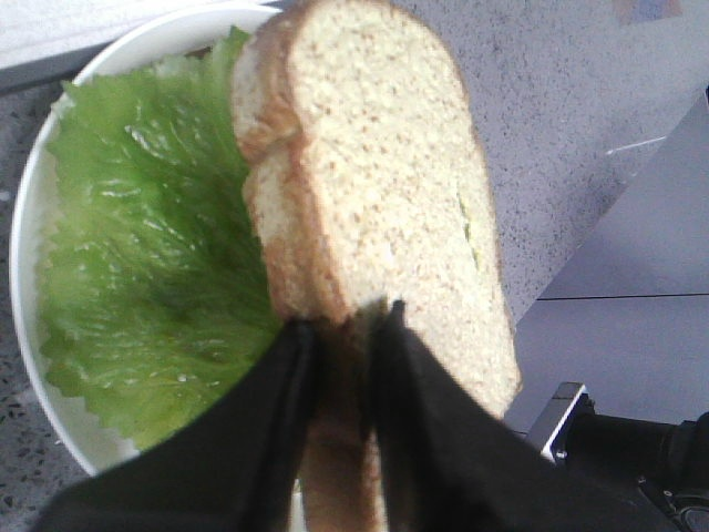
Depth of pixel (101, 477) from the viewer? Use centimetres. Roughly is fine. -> ~6 centimetres
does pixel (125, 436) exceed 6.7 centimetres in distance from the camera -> yes
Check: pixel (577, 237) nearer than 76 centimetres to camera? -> yes
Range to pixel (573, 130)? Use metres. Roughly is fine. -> ~0.39 metres
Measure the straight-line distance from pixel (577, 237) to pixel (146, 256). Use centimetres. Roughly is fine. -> ~31 centimetres
